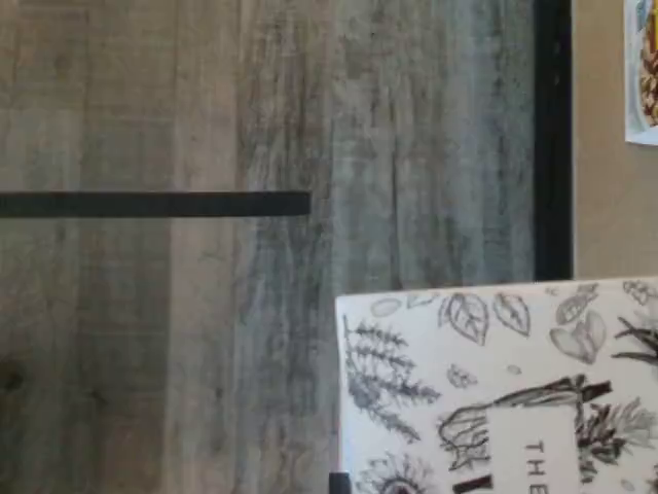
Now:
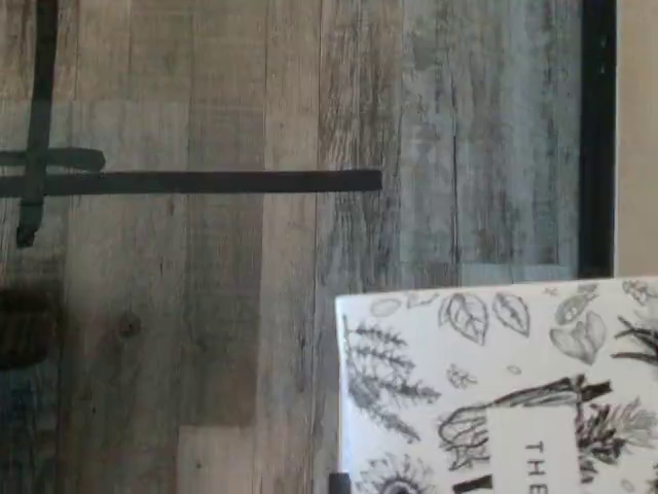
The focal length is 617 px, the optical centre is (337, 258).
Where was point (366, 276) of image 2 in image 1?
[293, 313]
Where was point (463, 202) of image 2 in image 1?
[403, 228]
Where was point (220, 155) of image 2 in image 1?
[121, 174]
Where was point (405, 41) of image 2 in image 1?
[336, 45]
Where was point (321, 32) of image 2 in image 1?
[240, 32]
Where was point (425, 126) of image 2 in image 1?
[359, 141]
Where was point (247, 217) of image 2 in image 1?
[153, 246]
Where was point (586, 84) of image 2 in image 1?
[539, 97]
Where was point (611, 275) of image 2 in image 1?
hidden
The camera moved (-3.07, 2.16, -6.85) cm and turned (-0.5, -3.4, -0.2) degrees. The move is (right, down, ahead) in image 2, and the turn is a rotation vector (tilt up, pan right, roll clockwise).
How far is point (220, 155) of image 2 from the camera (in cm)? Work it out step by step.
In image 1: (121, 174)
Lens distortion: small
With the camera's turn undone = (121, 174) rotated by (0.5, 3.4, 0.2) degrees = (161, 169)
Shift in x = 161 - 220 = -59 px
Pixels from centre = 161 - 337 = -176 px
Depth = (focal length · move right - pixels from centre · move ahead) / shift = (617 · (-3.07) - (-176) · (-6.85)) / (-59) = (-1894.19 - 1205.6) / (-59) = -3099.79 / (-59) = 52.5 cm
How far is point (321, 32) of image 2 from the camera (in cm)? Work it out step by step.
In image 1: (240, 32)
Lens distortion: small
With the camera's turn undone = (240, 32) rotated by (0.5, 3.4, 0.2) degrees = (278, 27)
Shift in x = 278 - 321 = -43 px
Pixels from centre = 278 - 337 = -59 px
Depth = (focal length · move right - pixels from centre · move ahead) / shift = (617 · (-3.07) - (-59) · (-6.85)) / (-43) = (-1894.19 - 404.15) / (-43) = -2298.34 / (-43) = 53.4 cm
